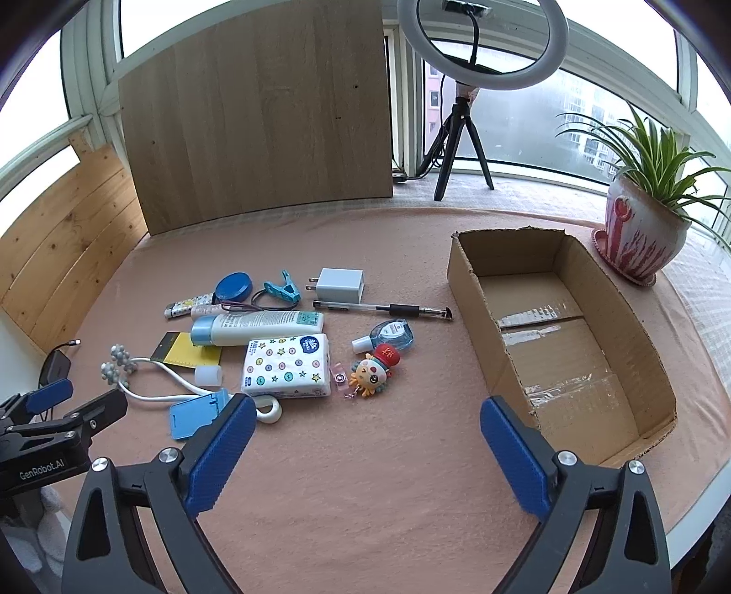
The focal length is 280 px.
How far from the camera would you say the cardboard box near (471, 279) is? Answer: 23cm
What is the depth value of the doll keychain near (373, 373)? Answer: 24cm
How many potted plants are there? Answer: There is one potted plant.
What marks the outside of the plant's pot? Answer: Red streaks on white
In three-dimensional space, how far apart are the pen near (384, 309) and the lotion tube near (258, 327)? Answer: 13cm
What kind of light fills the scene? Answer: Bright daylight from the windows
